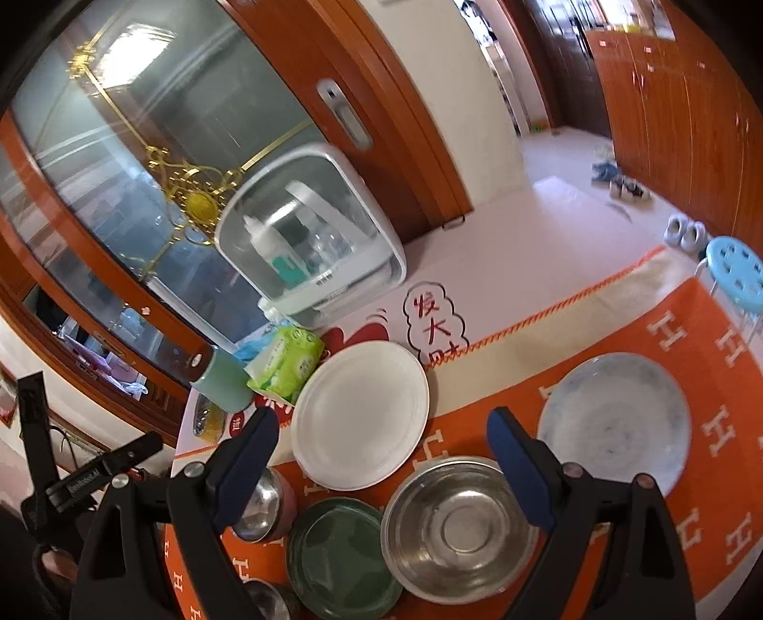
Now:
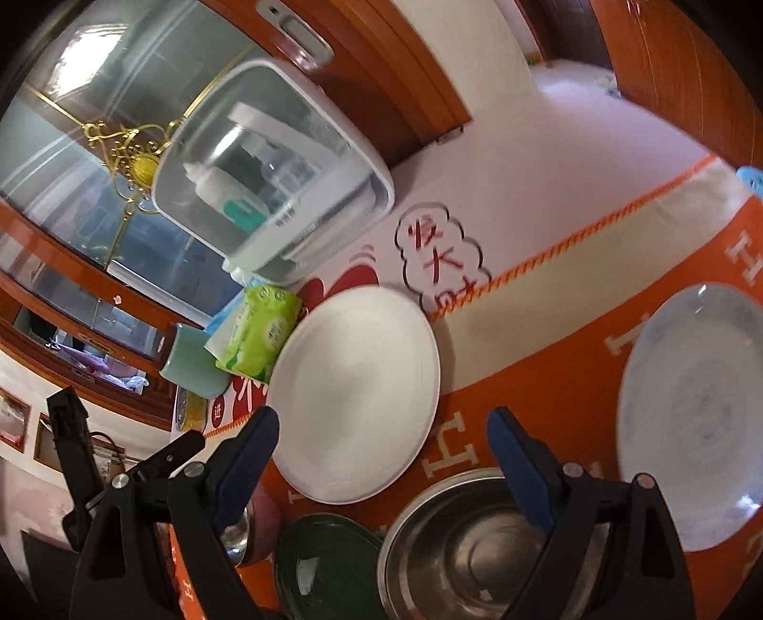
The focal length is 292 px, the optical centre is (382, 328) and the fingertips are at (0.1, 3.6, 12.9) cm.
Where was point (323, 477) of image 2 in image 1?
[336, 471]
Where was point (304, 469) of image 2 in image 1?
[320, 466]
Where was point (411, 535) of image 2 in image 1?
[404, 505]
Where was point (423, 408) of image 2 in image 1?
[415, 427]
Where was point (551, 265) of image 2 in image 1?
[510, 337]
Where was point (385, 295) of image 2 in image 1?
[393, 349]
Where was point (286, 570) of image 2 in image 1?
[298, 547]
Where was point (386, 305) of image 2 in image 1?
[394, 356]
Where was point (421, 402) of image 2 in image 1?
[413, 423]
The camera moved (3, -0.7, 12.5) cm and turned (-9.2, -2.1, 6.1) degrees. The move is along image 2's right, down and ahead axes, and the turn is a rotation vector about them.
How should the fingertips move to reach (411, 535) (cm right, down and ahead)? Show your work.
Same point in image 1: (404, 505)
Lens distortion: too large to triangulate
Estimated depth: about 16.4 cm
Right of the camera: about 2.0 cm
Down from the camera: about 14.3 cm
Offset = (right, down, depth) - fingertips = (2.0, 14.3, 16.4) - (0.1, 3.6, 12.9) = (1.9, 10.7, 3.5) cm
Would closing now pinch that exact spot? no
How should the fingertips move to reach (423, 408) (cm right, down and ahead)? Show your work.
Same point in image 1: (415, 427)
Lens distortion: too large to triangulate
Estimated depth: about 22.8 cm
Right of the camera: about 3.3 cm
Down from the camera: about 6.4 cm
Offset = (right, down, depth) - fingertips = (3.3, 6.4, 22.8) - (0.1, 3.6, 12.9) = (3.2, 2.8, 9.9) cm
Would closing now pinch that exact spot? no
